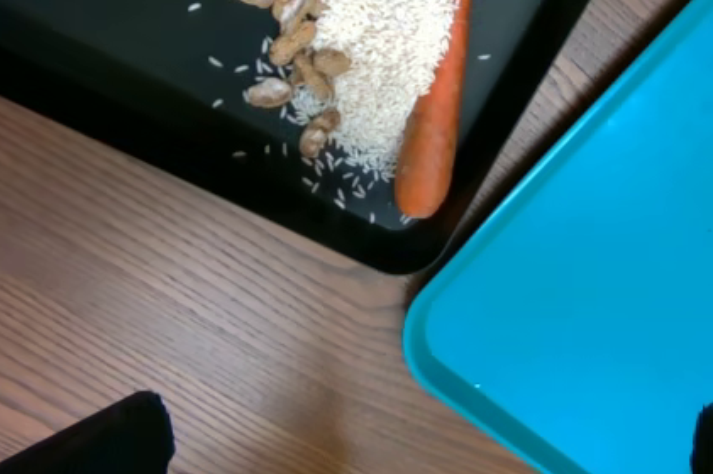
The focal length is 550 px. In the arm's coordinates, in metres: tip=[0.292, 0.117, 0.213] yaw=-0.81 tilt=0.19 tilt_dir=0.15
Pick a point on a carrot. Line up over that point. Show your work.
Carrot: at (429, 143)
Spot straight below the gripper: (389, 173)
Gap right in the picture ~ 0.019 m
Gap up in the picture ~ 0.019 m
Picture right, in the arm's axes = (cos(yaw), sin(yaw)) = (cos(-0.81), sin(-0.81)) = (0.689, -0.724)
Picture up, in the arm's axes = (-sin(yaw), cos(yaw)) = (0.724, 0.689)
Move = gap right * picture right + gap up * picture up = 0.019 * (0.689, -0.724) + 0.019 * (0.724, 0.689) = (0.027, -0.001) m
Target = tip + move = (0.292, 0.117) + (0.027, -0.001) = (0.319, 0.116) m
Distance to move = sqrt(0.027**2 + (-0.001)**2) = 0.027 m
Already lined up (within 0.02 m)? 0.027 >= 0.02, so no
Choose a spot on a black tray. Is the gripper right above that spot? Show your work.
Black tray: at (95, 56)
Spot straight below the gripper: (389, 173)
Gap right in the picture ~ -0.143 m
Gap up in the picture ~ 0.060 m
Picture right, in the arm's axes = (cos(yaw), sin(yaw)) = (cos(-0.81), sin(-0.81)) = (0.689, -0.724)
Picture up, in the arm's axes = (-sin(yaw), cos(yaw)) = (0.724, 0.689)
Move = gap right * picture right + gap up * picture up = -0.143 * (0.689, -0.724) + 0.060 * (0.724, 0.689) = (-0.055, 0.145) m
Target = tip + move = (0.292, 0.117) + (-0.055, 0.145) = (0.237, 0.262) m
Distance to move = sqrt((-0.055)**2 + 0.145**2) = 0.155 m
Lined up (within 0.02 m)? 0.155 >= 0.02, so no
